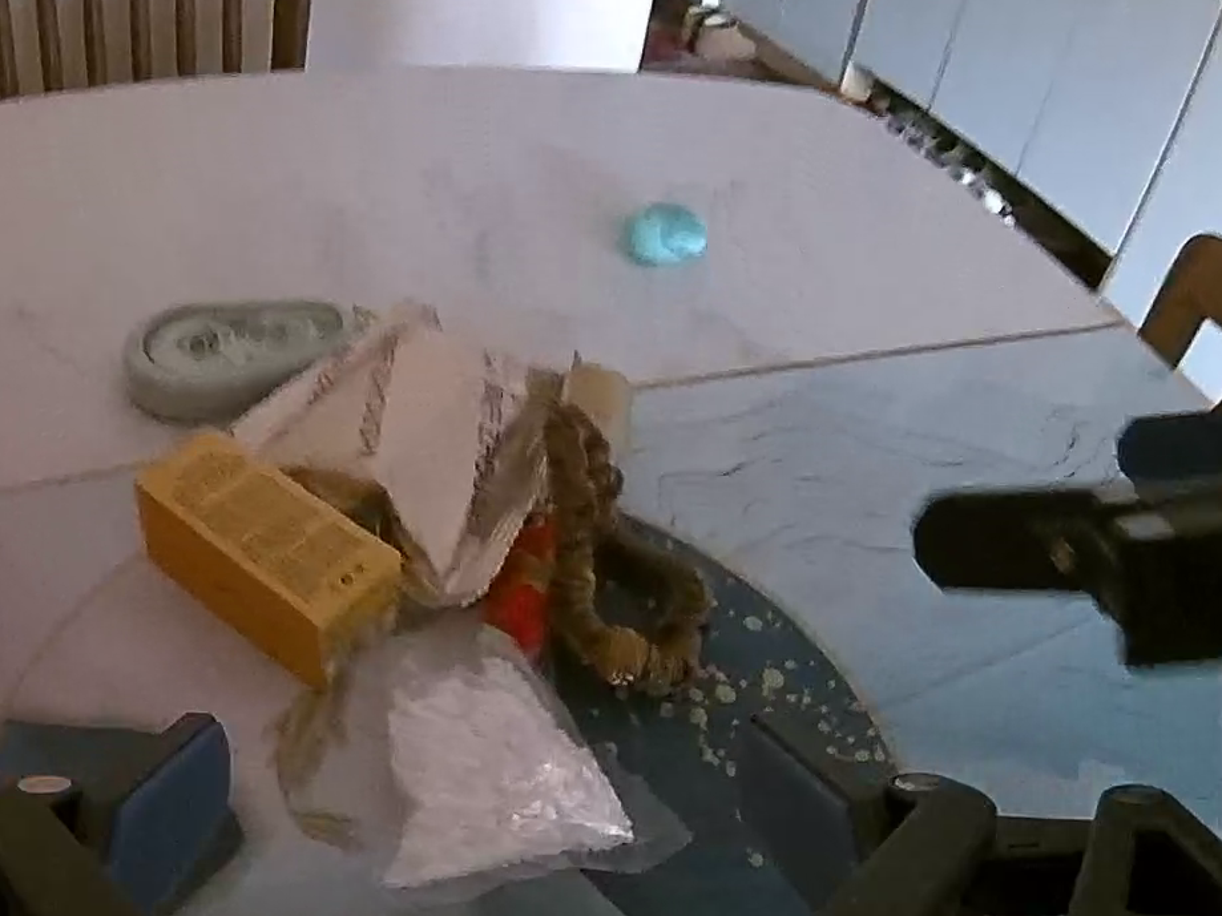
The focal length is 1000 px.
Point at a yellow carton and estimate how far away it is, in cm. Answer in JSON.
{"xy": [262, 549], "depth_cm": 22.7}
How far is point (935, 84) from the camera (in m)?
2.062
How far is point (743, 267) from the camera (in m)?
0.394
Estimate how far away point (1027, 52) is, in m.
1.772
